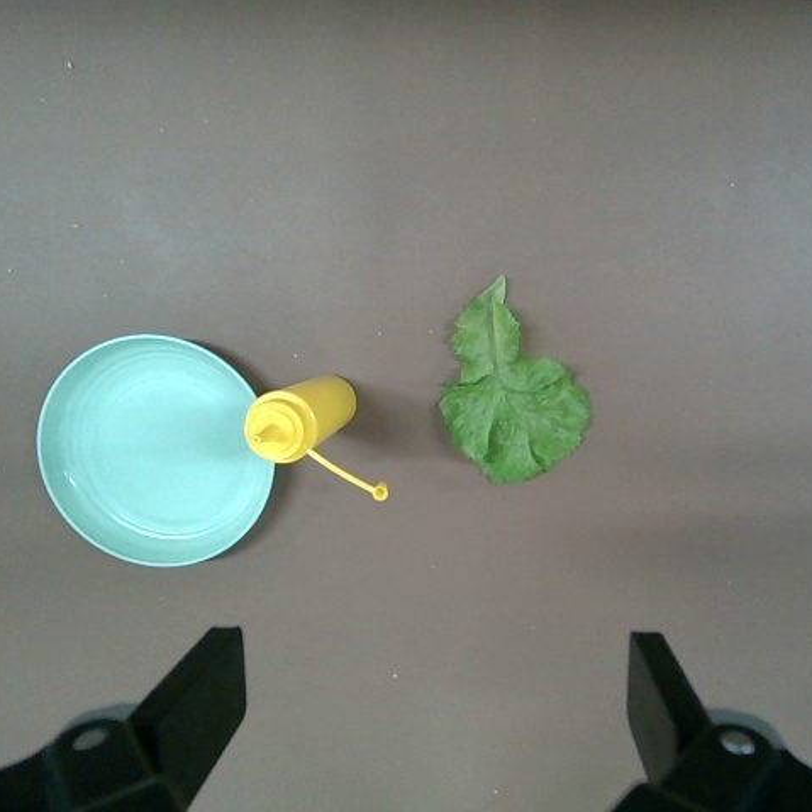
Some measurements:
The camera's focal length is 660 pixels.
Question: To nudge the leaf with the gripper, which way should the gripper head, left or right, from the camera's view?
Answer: Right.

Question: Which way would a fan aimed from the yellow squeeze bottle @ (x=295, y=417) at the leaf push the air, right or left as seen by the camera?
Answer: Right.

